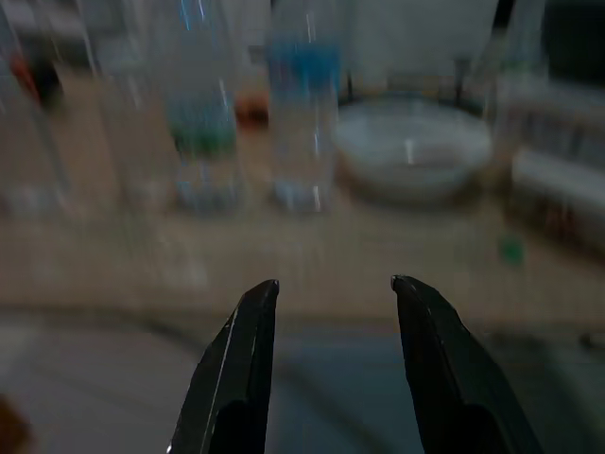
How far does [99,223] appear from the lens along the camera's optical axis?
0.322 metres

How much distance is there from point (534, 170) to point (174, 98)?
11.46 inches

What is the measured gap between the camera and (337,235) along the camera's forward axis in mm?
314

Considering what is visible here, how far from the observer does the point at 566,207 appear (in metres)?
0.295

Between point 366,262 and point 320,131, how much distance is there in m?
0.119

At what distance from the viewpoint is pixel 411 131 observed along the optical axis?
0.436 m

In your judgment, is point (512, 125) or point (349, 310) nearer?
point (349, 310)

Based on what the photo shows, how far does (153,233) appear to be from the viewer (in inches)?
12.31

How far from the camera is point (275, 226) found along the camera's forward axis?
1.062 ft

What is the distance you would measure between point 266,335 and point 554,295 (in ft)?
0.798

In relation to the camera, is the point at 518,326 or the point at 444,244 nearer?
the point at 518,326

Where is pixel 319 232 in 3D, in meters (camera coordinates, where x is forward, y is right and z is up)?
(0.318, 0.014, -0.007)

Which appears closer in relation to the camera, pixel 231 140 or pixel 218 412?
pixel 218 412

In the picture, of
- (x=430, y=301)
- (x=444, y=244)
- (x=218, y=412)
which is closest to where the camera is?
(x=218, y=412)

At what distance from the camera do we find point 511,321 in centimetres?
23.6

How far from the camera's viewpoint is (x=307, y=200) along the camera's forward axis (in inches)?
14.20

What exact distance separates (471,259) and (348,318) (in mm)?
113

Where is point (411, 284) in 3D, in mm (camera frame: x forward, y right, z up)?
(96, 27, -15)

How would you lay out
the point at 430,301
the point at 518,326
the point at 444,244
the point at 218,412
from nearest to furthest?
the point at 218,412 → the point at 430,301 → the point at 518,326 → the point at 444,244

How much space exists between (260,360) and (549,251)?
291mm

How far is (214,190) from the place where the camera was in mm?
347

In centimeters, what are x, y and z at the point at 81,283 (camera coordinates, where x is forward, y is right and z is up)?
(26.4, -15.1, -4.1)

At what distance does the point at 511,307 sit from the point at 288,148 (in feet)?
0.675
